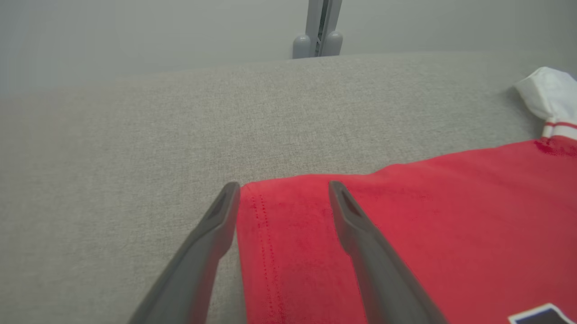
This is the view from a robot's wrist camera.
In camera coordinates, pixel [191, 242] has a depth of 7.2 centimeters.
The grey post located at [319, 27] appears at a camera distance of 49.3 centimeters.
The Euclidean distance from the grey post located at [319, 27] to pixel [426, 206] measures 49.6 centimeters.
